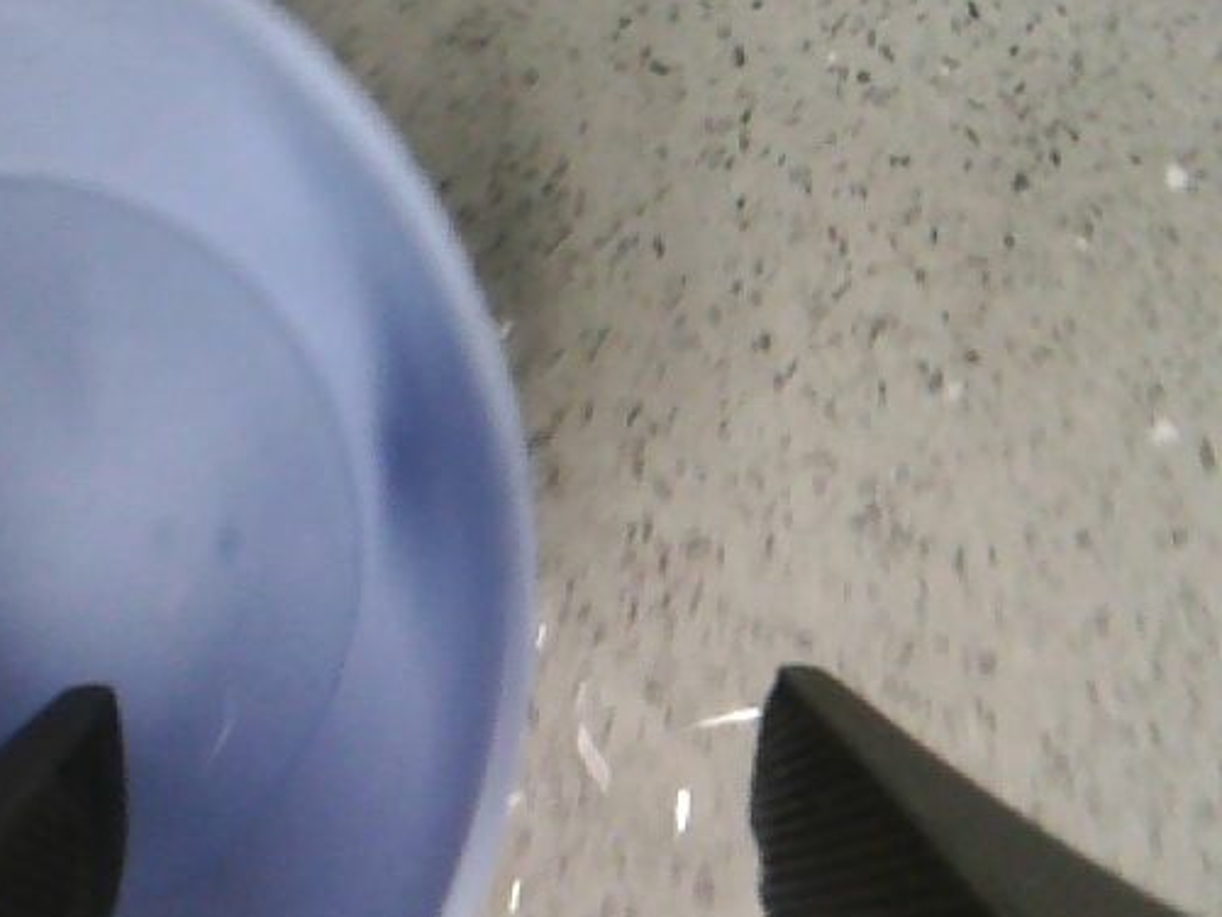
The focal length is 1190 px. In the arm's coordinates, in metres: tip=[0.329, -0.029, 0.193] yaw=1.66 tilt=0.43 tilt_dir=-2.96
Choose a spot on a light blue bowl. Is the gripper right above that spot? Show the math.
Light blue bowl: at (81, 357)
Spot straight below the gripper: (457, 764)
Offset right in the image ~ -0.056 m
Offset up in the image ~ 0.050 m
Image right, in the arm's axes = (cos(yaw), sin(yaw)) = (cos(1.66), sin(1.66)) = (-0.089, 0.996)
Image up, in the arm's axes = (-sin(yaw), cos(yaw)) = (-0.996, -0.089)
Move = offset right * image right + offset up * image up = -0.056 * (-0.089, 0.996) + 0.050 * (-0.996, -0.089) = (-0.045, -0.060) m
New position = tip + move = (0.329, -0.029) + (-0.045, -0.060) = (0.284, -0.089) m
Length of the move = sqrt((-0.045)**2 + (-0.060)**2) = 0.075 m
Lined up (within 0.02 m)? 0.075 >= 0.02, so no
